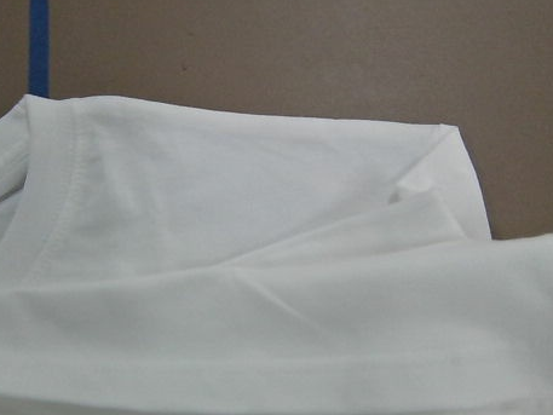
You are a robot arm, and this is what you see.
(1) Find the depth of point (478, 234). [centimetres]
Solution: 24.2
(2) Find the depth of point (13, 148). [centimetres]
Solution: 26.4
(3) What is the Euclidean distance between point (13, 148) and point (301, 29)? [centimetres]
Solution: 15.7
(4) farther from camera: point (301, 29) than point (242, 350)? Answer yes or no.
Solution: Yes.
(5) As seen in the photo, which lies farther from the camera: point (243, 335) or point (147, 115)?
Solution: point (147, 115)
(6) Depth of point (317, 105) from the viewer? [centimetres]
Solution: 28.0
